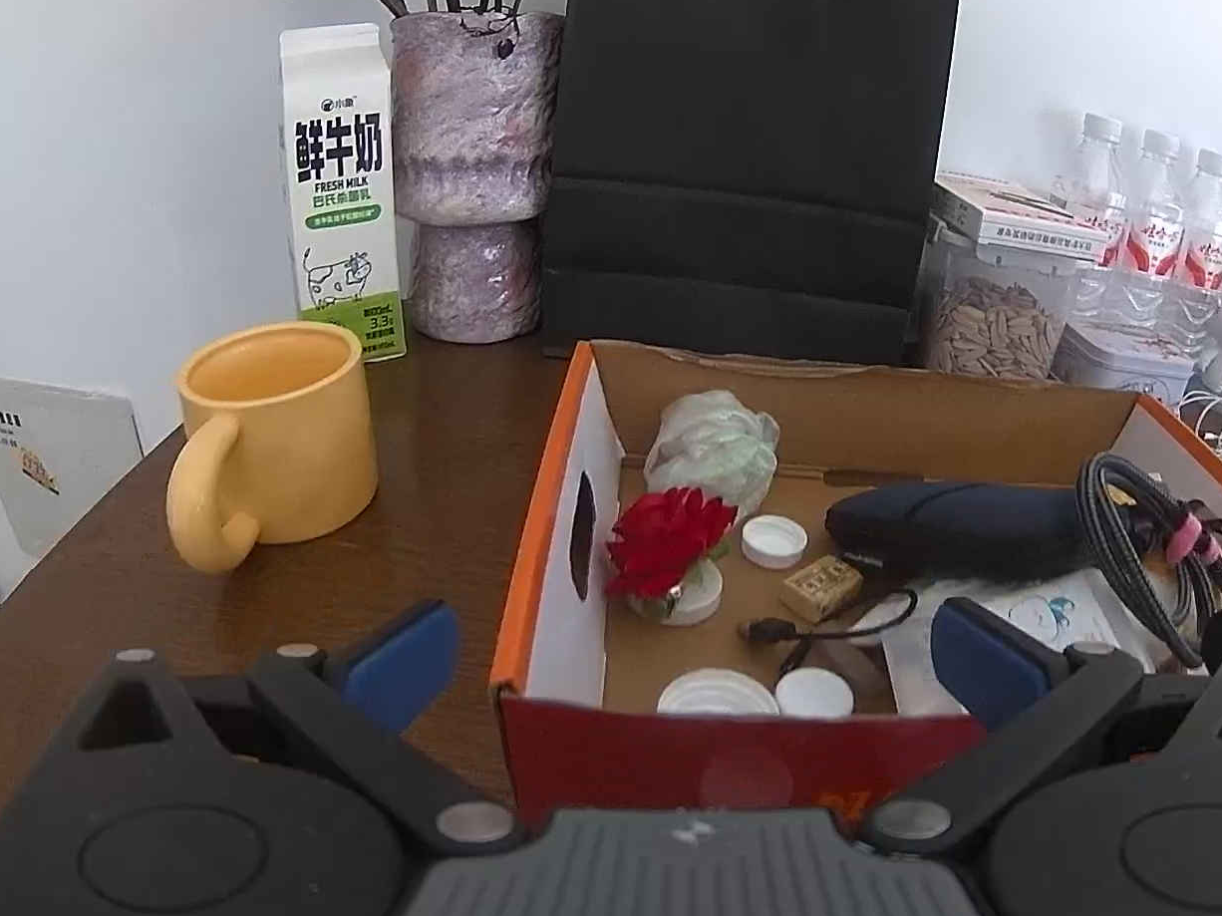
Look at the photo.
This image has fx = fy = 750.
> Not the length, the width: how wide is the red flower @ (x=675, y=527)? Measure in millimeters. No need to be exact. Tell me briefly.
To grasp the red flower @ (x=675, y=527), the gripper must open about 34 millimetres.
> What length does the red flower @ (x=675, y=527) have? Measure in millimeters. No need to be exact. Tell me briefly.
The physical length of the red flower @ (x=675, y=527) comes to roughly 54 millimetres.
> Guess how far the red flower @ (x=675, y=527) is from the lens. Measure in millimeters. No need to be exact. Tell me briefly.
Along the camera's viewing axis, the red flower @ (x=675, y=527) is 284 millimetres out.
